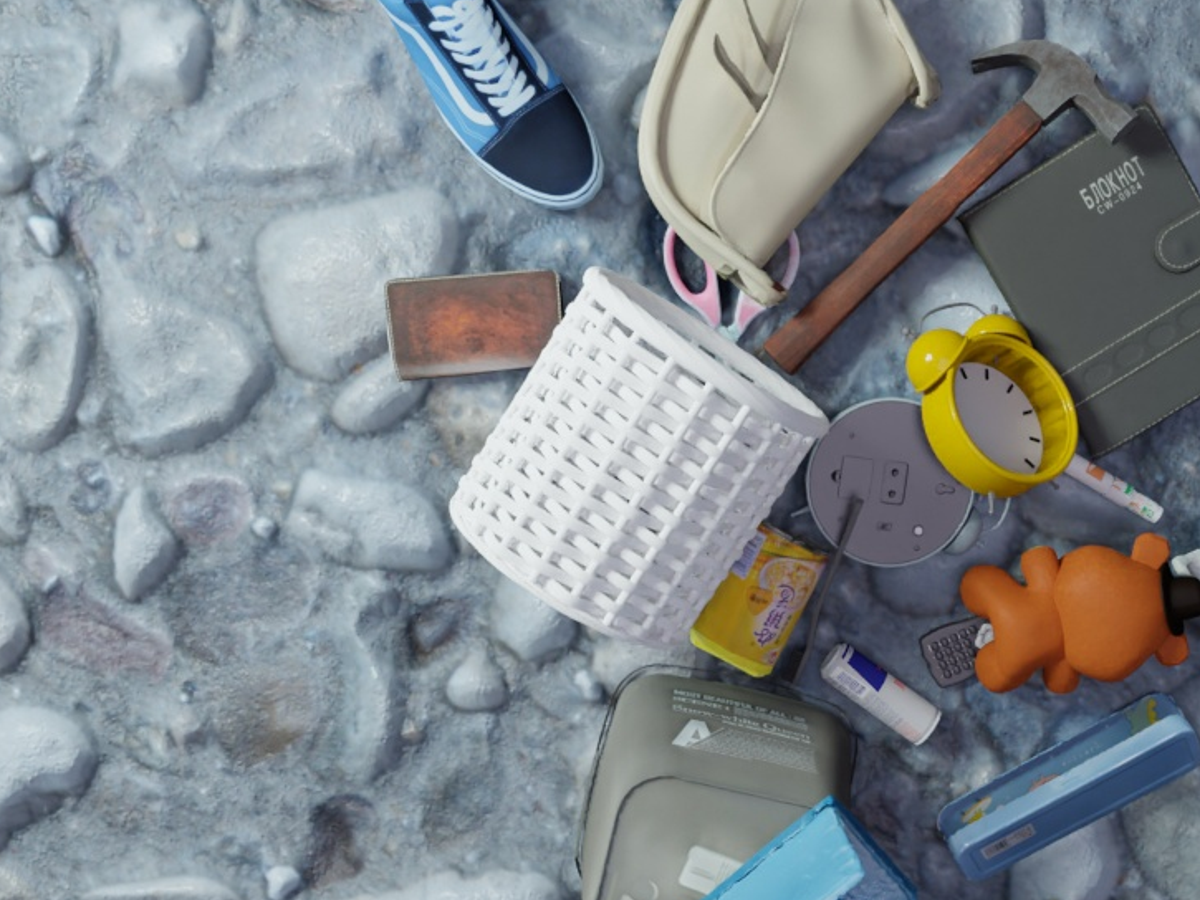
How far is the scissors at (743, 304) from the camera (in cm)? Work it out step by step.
Edge pixels: (661, 263), (799, 263)
Actual span across the line of sight ≈ 10.0 cm
Span in the image = 799 - 661 = 138 px
Focal length ≈ 1520 px
Depth = focal length × actual span / span in the image = 1520 × 10.0 / 138 = 110.1 cm
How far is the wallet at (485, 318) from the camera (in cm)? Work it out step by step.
Edge pixels: (388, 329), (561, 316)
Actual span across the line of sight ≈ 12.4 cm
Span in the image = √((561 - 388)² + (329 - 316)²) = 173 px
Depth = focal length × actual span / span in the image = 1520 × 12.4 / 173 = 108.9 cm
